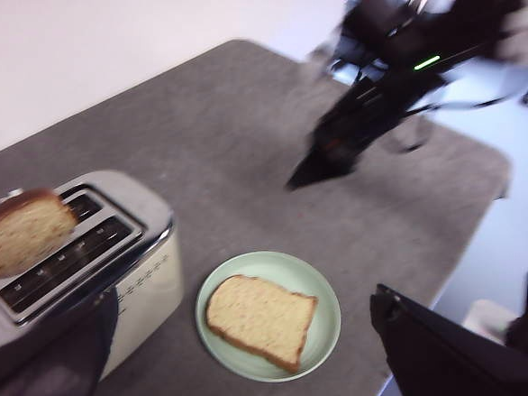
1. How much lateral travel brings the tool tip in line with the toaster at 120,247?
5.3in left.
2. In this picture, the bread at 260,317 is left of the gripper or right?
Right.
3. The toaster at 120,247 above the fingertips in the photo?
Yes.
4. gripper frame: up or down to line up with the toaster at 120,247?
Down.
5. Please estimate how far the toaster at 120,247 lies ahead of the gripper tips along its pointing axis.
About 11.6in.
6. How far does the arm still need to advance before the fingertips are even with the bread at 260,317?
About 14.5in.
